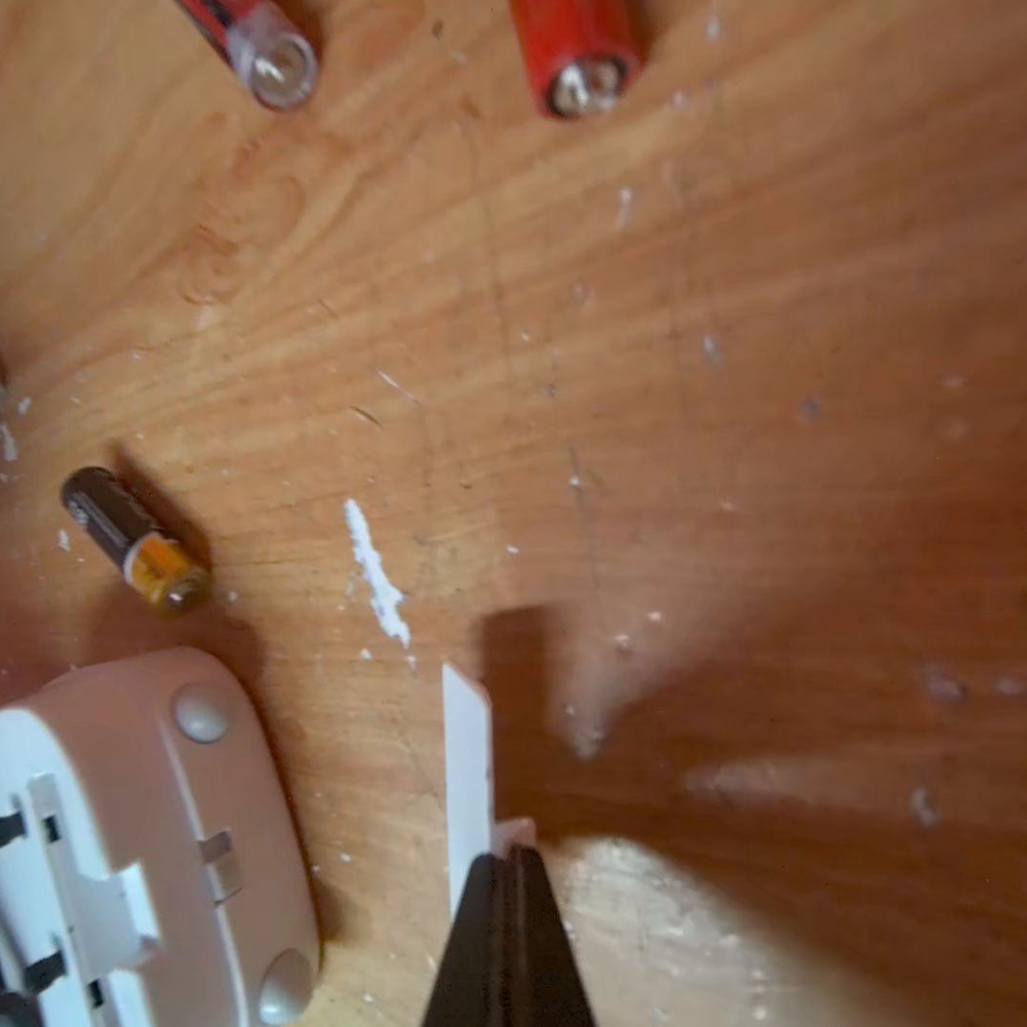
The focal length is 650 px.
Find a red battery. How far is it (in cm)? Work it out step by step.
Pixel: (570, 12)
Endpoints: (520, 43), (628, 13)
Size in pixels = √((628 − 520)² + (43 − 13)²) = 112 px
True size ≈ 1.3 cm
Distance from the camera = focal length × true size / size in pixels = 650 × 1.3 / 112 = 7.5 cm
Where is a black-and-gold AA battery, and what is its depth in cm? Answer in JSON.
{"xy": [166, 575], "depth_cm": 15.0}
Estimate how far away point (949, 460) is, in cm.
7.0
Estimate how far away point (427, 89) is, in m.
0.102
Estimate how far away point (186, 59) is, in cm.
13.6
